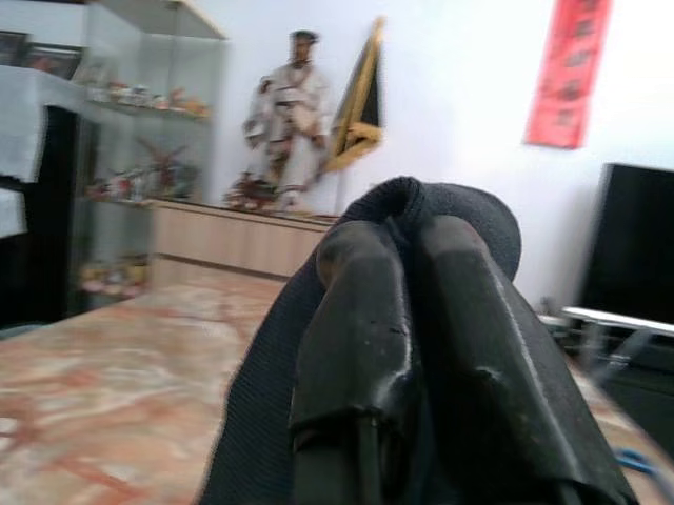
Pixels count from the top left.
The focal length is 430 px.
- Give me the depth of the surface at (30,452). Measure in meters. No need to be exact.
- 0.35 m
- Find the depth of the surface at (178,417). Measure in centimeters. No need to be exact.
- 44 cm
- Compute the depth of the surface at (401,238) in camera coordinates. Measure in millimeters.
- 93 mm
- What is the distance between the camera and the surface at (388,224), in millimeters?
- 99 mm
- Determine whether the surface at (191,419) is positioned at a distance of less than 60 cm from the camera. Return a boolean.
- true
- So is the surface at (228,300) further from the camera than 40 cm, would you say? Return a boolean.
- true
